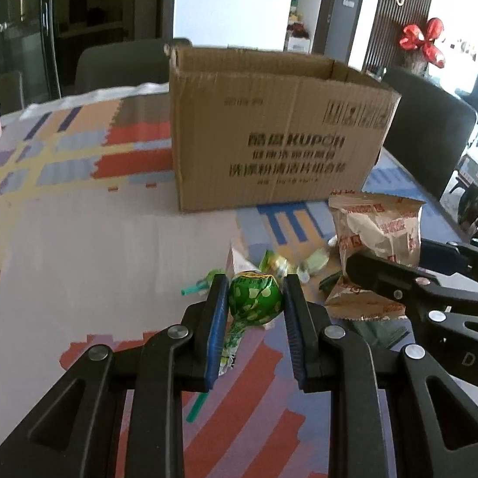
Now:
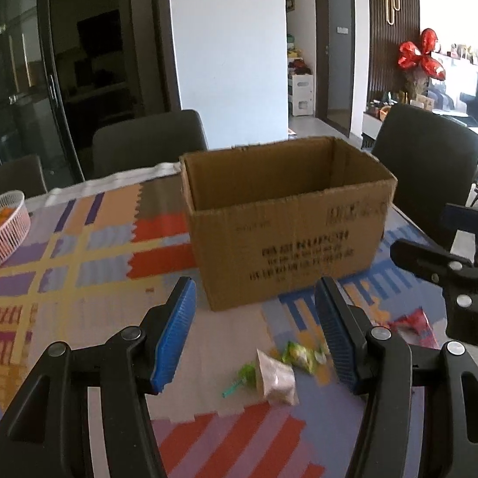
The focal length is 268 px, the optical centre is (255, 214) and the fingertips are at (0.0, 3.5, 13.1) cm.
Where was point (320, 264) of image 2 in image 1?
[308, 173]
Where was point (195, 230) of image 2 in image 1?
[178, 96]
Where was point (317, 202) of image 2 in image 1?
[317, 89]
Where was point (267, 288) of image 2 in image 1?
[246, 191]
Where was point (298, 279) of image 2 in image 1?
[282, 186]
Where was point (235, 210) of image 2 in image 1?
[227, 77]
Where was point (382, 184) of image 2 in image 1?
[386, 94]
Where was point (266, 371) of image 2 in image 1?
[240, 271]
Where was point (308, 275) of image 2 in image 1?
[293, 183]
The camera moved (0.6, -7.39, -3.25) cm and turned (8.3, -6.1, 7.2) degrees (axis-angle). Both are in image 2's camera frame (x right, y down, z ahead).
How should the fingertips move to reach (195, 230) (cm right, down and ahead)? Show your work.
In image 1: (178, 96)
Lens distortion: too large to triangulate
Depth by eye ≈ 23.9 cm
Right of the camera = (x - centre x) * depth / focal length = (195 - 255) * 23.9 / 268 = -5.4 cm
Down from the camera = (y - centre y) * depth / focal length = (230 - 214) * 23.9 / 268 = 1.4 cm
From the fingertips = (right, down, depth) - fingertips = (-5.4, 1.4, 23.9) - (0.0, 3.5, 13.1) = (-5.4, -2.1, 10.8) cm
Would the fingertips close on that exact spot? no
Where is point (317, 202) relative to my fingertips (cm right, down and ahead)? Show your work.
In image 1: (317, 89)
Lens distortion: too large to triangulate
Depth by eye ≈ 25.5 cm
Right of the camera = (x - centre x) * depth / focal length = (317 - 255) * 25.5 / 268 = 5.9 cm
Down from the camera = (y - centre y) * depth / focal length = (202 - 214) * 25.5 / 268 = -1.1 cm
From the fingertips = (right, down, depth) - fingertips = (5.9, -1.1, 25.5) - (0.0, 3.5, 13.1) = (5.9, -4.6, 12.4) cm
Would the fingertips close on that exact spot? no
